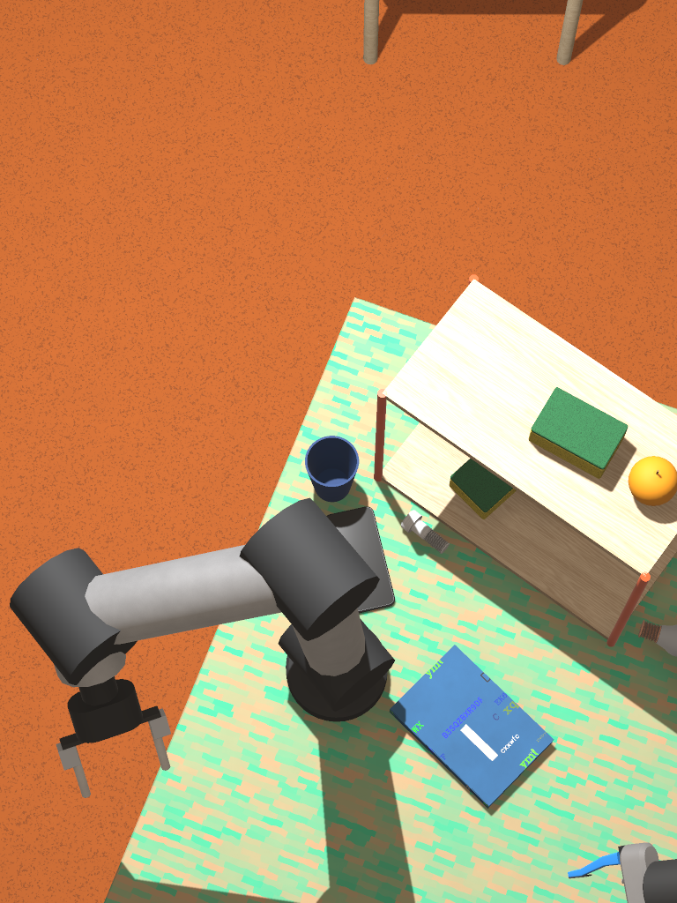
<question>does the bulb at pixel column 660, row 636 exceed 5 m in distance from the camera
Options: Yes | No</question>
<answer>No</answer>
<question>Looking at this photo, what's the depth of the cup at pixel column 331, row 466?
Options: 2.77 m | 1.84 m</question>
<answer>2.77 m</answer>
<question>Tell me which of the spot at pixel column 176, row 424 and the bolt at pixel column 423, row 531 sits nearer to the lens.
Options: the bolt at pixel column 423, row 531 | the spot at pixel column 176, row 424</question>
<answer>the bolt at pixel column 423, row 531</answer>
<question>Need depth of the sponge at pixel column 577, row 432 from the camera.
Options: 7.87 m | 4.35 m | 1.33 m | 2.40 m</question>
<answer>2.40 m</answer>
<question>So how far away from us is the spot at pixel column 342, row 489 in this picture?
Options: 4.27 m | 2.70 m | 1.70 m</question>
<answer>2.70 m</answer>
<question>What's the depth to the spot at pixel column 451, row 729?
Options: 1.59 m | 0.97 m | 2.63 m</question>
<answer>2.63 m</answer>
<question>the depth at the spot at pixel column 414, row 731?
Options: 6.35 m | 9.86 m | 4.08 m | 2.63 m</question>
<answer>2.63 m</answer>
